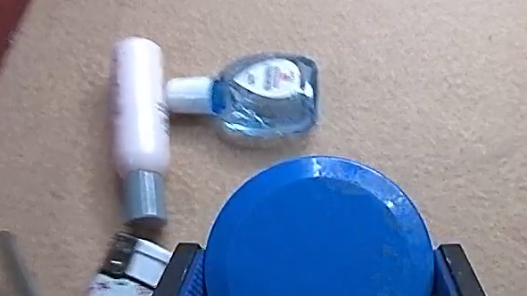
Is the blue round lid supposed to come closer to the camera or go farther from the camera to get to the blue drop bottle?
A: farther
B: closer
A
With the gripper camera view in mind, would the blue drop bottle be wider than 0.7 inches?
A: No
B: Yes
B
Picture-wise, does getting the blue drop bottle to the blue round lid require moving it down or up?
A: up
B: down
B
